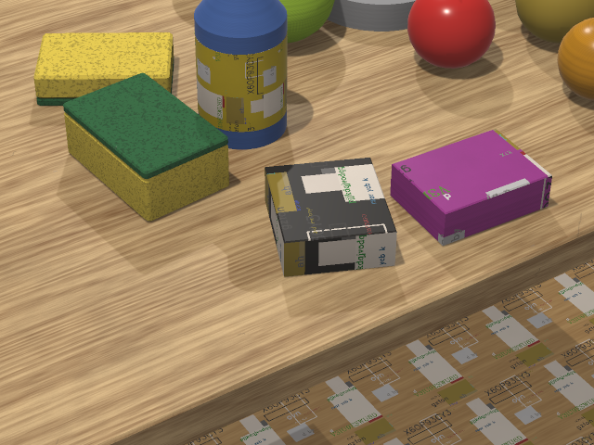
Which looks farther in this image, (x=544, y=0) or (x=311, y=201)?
(x=544, y=0)

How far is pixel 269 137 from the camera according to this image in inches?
39.50

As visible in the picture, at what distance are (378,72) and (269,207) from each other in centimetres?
19.8

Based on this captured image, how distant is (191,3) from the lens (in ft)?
3.814

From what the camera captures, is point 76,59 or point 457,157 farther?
point 76,59

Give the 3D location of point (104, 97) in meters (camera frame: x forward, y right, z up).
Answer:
(0.977, -0.131, 0.085)

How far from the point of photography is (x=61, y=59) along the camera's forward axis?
1.045 metres

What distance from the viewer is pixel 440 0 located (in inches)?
41.42

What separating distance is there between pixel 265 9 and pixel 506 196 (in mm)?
200

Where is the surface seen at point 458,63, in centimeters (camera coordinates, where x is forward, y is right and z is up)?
(106.5, 11.9, 11.8)

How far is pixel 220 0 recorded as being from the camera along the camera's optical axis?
949 mm

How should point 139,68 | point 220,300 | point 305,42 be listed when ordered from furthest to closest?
1. point 305,42
2. point 139,68
3. point 220,300

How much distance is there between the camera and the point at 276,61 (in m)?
0.970

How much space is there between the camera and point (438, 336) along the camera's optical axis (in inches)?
88.28

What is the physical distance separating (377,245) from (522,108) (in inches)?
8.49

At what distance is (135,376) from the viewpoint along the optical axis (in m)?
0.823

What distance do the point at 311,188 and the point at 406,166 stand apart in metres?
0.068
